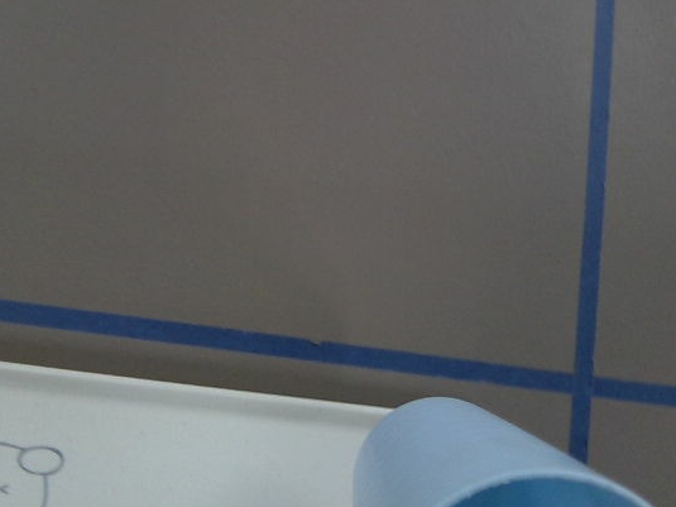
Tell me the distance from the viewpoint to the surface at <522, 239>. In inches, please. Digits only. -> 11.8
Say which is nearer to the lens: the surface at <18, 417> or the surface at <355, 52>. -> surface at <18, 417>
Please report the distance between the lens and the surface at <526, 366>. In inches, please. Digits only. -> 11.5
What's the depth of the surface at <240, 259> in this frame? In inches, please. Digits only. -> 11.1
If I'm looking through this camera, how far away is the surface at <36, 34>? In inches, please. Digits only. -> 11.1
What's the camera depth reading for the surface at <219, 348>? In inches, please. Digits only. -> 10.9
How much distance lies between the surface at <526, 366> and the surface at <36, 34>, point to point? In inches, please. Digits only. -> 11.4
